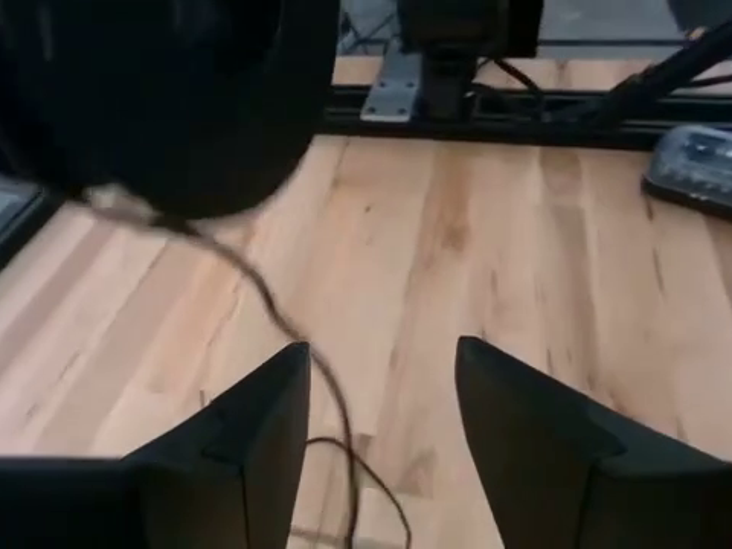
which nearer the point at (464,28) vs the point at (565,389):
The point at (565,389)
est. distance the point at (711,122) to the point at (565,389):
21.3 in
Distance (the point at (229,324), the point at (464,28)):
12.5 in
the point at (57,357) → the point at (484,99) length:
18.5 in
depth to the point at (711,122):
19.6 in
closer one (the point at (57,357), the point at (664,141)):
The point at (57,357)
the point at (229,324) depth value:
15.0 in
